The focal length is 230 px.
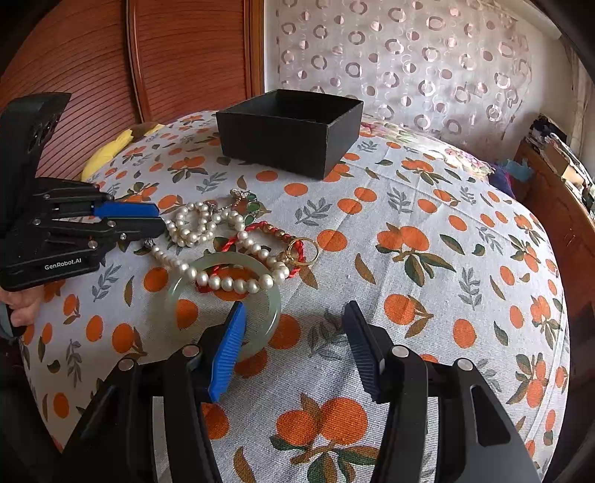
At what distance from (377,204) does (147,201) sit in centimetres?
22.3

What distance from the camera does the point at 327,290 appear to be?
0.136 meters

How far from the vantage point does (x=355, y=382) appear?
0.332 ft

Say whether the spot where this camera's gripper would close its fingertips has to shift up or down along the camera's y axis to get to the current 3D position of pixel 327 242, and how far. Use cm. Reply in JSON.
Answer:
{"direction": "up", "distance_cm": 4.2}

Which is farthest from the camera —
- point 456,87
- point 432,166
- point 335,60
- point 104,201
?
point 335,60

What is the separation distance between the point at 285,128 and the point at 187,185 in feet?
0.371

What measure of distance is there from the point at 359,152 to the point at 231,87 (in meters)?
1.153

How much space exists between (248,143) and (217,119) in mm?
47

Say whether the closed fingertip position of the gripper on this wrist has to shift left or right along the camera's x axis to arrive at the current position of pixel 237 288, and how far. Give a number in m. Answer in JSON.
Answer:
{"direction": "left", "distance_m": 0.036}

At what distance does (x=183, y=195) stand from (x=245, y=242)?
3.93 inches

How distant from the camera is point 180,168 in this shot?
23.3cm

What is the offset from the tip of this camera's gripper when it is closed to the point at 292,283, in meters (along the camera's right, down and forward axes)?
(-0.004, -0.016, 0.010)

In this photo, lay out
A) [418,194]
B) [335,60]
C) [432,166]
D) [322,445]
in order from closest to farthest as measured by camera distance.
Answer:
[322,445] < [418,194] < [432,166] < [335,60]

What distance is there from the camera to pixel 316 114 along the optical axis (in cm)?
27.0

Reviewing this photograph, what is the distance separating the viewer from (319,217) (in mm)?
176

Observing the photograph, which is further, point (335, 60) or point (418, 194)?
point (335, 60)

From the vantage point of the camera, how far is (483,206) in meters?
0.197

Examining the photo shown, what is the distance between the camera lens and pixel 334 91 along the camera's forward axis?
1.696 meters

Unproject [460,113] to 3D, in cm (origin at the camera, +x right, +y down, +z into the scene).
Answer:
(136.5, -113.9, 127.3)

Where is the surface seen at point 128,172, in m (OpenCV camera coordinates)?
(-0.234, -0.108, 0.241)

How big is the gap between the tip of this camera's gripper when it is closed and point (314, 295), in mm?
15

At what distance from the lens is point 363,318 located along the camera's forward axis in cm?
9.8

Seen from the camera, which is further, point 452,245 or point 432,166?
point 432,166

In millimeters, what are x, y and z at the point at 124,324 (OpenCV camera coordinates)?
(-115, 49, 115)

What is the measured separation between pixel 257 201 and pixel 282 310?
9.8 centimetres

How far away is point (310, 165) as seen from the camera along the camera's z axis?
200 millimetres

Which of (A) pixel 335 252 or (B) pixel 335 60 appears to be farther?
(B) pixel 335 60
